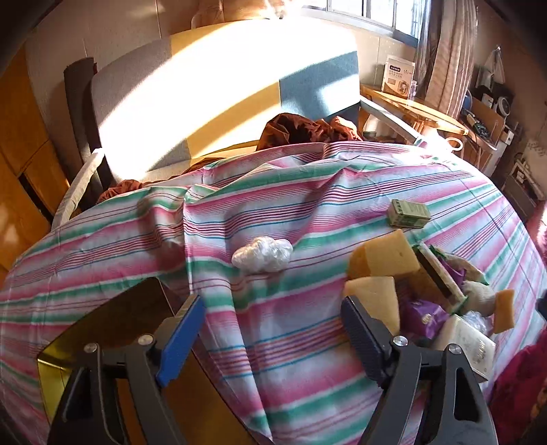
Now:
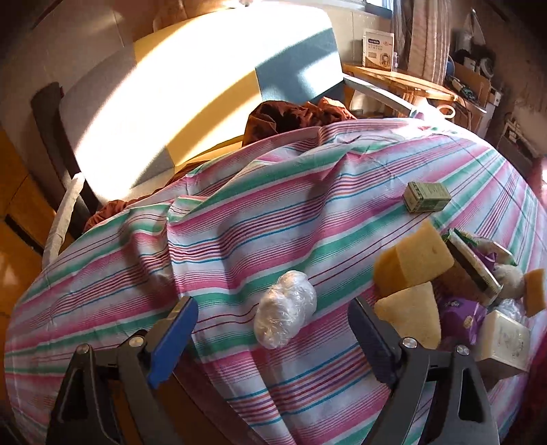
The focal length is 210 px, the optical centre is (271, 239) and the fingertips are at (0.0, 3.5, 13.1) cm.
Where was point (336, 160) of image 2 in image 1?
[333, 173]
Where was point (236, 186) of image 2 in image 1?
[245, 182]
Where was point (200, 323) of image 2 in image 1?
[200, 282]
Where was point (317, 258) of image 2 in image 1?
[301, 247]
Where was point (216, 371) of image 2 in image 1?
[205, 324]
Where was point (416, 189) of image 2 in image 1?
[398, 205]
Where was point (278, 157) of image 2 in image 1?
[285, 164]
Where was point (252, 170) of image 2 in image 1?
[261, 171]
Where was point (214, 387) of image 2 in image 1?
[200, 339]
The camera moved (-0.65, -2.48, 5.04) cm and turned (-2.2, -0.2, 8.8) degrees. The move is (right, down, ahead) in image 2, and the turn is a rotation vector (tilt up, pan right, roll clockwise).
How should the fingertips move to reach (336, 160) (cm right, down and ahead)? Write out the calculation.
Same point in image 1: (333, 173)
Lens distortion: too large to triangulate
Depth by eye ~ 26.3 cm
Right of the camera ~ 8.9 cm
Down from the camera ~ -10.9 cm
Offset = (right, down, depth) - fingertips = (8.9, -10.9, 26.3) - (0.0, 3.5, 13.1) = (8.9, -14.4, 13.2) cm
Between the fingers? no
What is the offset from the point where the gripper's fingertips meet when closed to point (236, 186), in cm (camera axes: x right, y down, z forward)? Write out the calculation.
Same point in image 1: (245, 182)
Lens distortion: small
With the camera's turn undone = (245, 182) rotated by (2.2, 0.2, -8.8) degrees = (236, 178)
Disparity in y = 178 - 186 = -8 px, too small to triangulate
Depth by eye ~ 25.3 cm
Right of the camera ~ -4.5 cm
Down from the camera ~ -6.6 cm
Offset = (right, down, depth) - fingertips = (-4.5, -6.6, 25.3) - (0.0, 3.5, 13.1) = (-4.5, -10.1, 12.2) cm
Between the fingers? no
